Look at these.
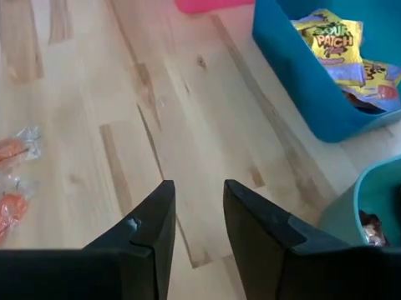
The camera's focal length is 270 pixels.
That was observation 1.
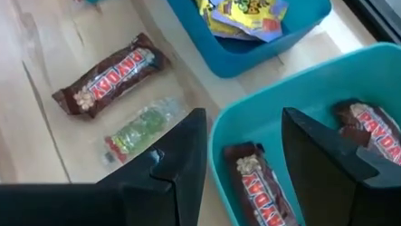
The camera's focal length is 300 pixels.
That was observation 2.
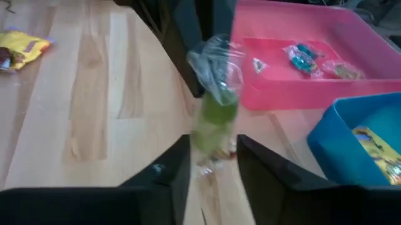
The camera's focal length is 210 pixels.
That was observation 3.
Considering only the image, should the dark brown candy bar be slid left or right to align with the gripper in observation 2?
Left.
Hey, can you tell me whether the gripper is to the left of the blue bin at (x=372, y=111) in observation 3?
Yes.
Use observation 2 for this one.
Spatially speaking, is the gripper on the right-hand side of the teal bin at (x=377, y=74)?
No.
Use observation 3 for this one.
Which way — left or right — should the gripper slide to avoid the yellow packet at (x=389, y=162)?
Left.
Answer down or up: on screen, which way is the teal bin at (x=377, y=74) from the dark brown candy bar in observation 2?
Up.
